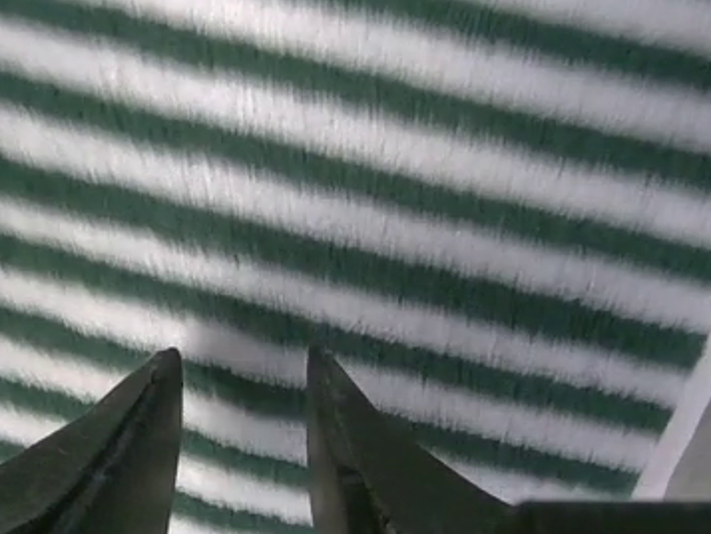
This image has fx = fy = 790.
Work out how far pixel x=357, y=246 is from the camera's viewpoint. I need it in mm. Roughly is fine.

153mm

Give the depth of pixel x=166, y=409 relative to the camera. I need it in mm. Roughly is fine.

131mm

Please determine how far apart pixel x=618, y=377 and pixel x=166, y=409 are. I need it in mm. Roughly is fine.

90mm

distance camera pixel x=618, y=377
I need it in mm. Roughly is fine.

162mm

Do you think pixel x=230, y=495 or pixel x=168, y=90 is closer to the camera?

Pixel x=168, y=90

